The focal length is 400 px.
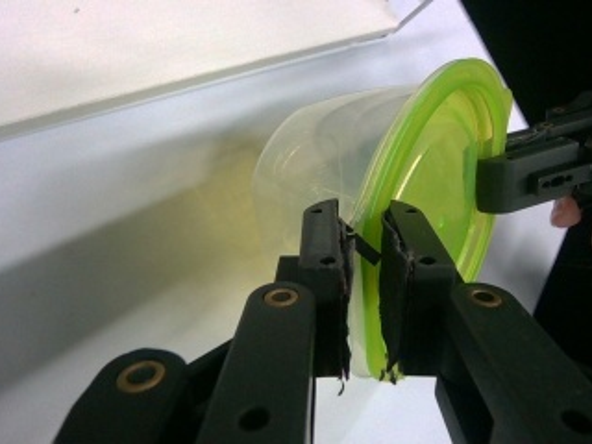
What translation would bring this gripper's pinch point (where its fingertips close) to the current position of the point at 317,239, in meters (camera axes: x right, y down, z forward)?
(-0.012, -0.004, -0.025)

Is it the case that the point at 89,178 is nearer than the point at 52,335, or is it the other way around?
the point at 52,335

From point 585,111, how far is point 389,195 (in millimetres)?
142

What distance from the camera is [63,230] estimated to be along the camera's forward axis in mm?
140

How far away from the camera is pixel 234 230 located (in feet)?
0.586

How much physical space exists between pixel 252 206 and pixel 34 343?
9.6 cm

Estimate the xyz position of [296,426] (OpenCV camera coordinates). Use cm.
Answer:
(0.0, 2.3, 4.6)

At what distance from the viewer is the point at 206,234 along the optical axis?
17.0cm

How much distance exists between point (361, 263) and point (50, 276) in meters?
0.101

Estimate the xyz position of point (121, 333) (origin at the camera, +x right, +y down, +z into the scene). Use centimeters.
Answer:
(-5.9, 3.8, 14.1)

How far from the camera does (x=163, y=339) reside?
148mm

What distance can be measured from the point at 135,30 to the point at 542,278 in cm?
36.4

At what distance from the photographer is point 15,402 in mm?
120

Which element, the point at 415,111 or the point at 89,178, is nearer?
the point at 415,111

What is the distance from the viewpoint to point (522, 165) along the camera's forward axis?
5.98 inches

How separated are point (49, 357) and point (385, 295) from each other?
0.106 meters

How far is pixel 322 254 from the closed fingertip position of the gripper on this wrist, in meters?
0.033

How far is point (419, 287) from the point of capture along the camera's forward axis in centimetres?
7.3

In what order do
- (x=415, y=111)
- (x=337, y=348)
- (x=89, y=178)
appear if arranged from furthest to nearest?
(x=89, y=178) > (x=415, y=111) > (x=337, y=348)

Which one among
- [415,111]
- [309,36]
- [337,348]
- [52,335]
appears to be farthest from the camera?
[309,36]

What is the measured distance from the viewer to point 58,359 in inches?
5.06

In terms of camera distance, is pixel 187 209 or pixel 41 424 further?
pixel 187 209

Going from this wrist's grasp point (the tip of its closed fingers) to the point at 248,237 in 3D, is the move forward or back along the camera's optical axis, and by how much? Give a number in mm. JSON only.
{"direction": "forward", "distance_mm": 69}

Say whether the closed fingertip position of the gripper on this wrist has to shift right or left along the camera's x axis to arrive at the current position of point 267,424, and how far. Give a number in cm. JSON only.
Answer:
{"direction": "left", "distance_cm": 2.0}

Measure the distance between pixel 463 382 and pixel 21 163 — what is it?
0.484 feet

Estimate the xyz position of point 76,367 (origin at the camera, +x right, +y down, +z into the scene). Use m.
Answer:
(-0.069, 0.046, 0.131)

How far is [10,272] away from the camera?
0.421 feet
